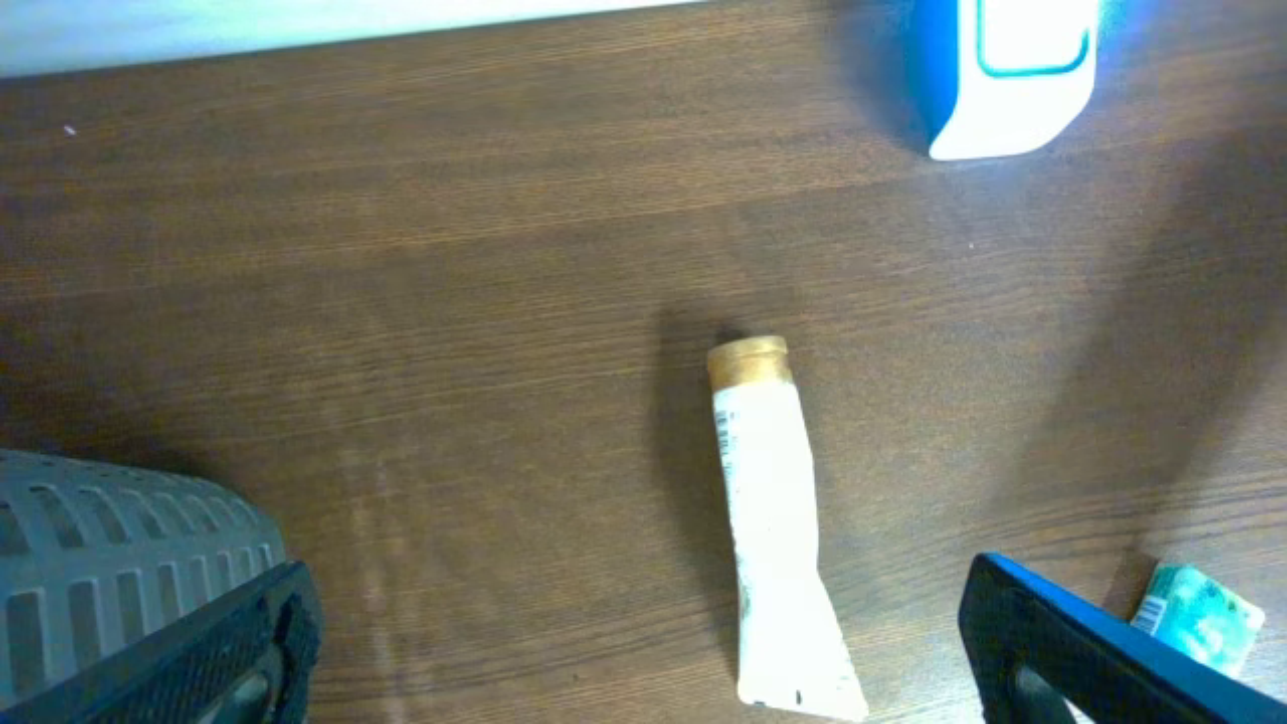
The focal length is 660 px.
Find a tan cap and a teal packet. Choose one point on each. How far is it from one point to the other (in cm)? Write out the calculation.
Tan cap: pixel (749, 360), depth ~ 38.2 cm
Teal packet: pixel (1195, 614), depth ~ 39.9 cm
Gap in the image plane ~ 32.0 cm
Depth gap = 39.9 - 38.2 = 1.7 cm
Total distance = sqrt(gap in the image plane**2 + depth gap**2) = sqrt(32.0**2 + 1.7**2) = 32.0 cm
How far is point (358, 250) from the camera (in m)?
0.416
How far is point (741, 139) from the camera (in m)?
0.447
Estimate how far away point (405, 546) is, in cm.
39.1
